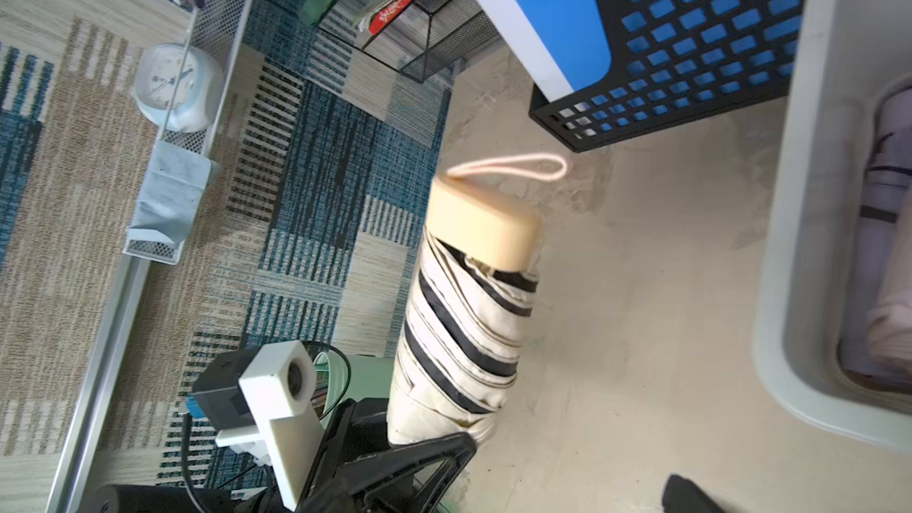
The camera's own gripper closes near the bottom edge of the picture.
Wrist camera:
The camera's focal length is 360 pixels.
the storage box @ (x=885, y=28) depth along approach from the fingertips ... 17.0cm
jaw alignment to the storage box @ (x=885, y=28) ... right 19.8cm / up 12.0cm
